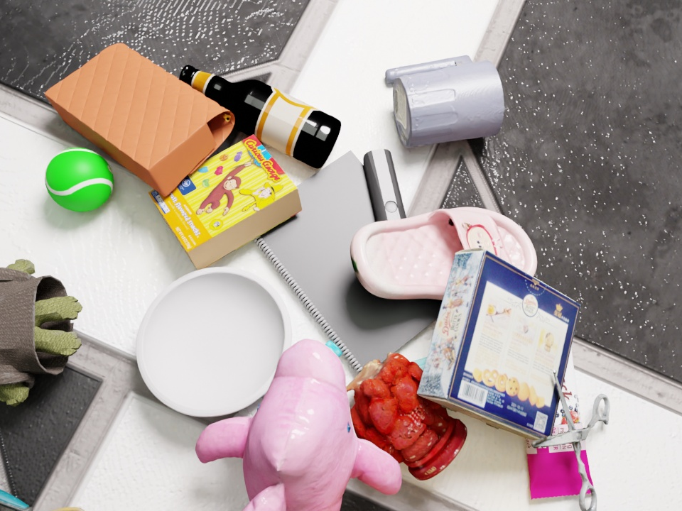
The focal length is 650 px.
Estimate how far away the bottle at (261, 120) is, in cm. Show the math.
Endpoints: (180, 72), (333, 148)
Physical span ≈ 18.7 cm
Span in the image = √((333 - 180)² + (148 - 72)²) = 171 px
Distance = focal length · physical span / span in the image = 650 · 18.7 / 171 = 71.1 cm
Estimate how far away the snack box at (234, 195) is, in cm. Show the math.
Endpoints: (173, 233), (283, 170)
Physical span ≈ 13.2 cm
Span in the image = √((283 - 173)² + (233 - 170)²) = 127 px
Distance = focal length · physical span / span in the image = 650 · 13.2 / 127 = 67.6 cm
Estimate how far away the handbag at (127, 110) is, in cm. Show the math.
Endpoints: (79, 67), (204, 162)
Physical span ≈ 16.5 cm
Span in the image = √((204 - 79)² + (162 - 67)²) = 157 px
Distance = focal length · physical span / span in the image = 650 · 16.5 / 157 = 68.3 cm
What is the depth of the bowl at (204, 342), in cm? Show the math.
Endpoints: (135, 343), (290, 342)
Physical span ≈ 15.3 cm
Span in the image = √((290 - 135)² + (343 - 342)²) = 155 px
Distance = focal length · physical span / span in the image = 650 · 15.3 / 155 = 64.2 cm
